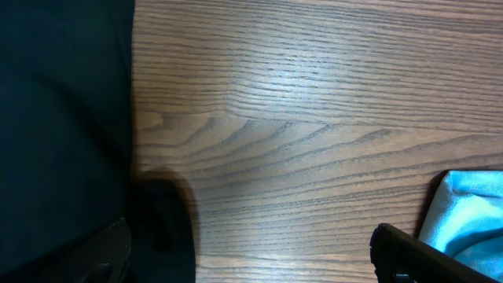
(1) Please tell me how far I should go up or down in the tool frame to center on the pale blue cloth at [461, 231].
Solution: 8.8 cm down.
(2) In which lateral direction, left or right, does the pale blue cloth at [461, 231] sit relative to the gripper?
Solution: Right.
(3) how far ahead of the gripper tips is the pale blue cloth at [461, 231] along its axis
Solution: About 8.6 cm.
